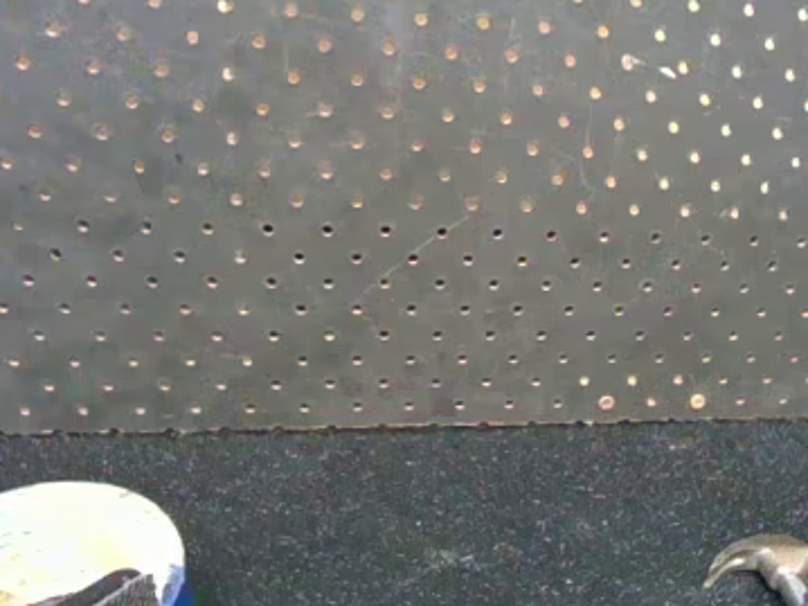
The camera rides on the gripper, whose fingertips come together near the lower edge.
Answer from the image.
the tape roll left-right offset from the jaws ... Left: 16 centimetres
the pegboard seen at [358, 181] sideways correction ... Left: 6 centimetres
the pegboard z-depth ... 32 centimetres
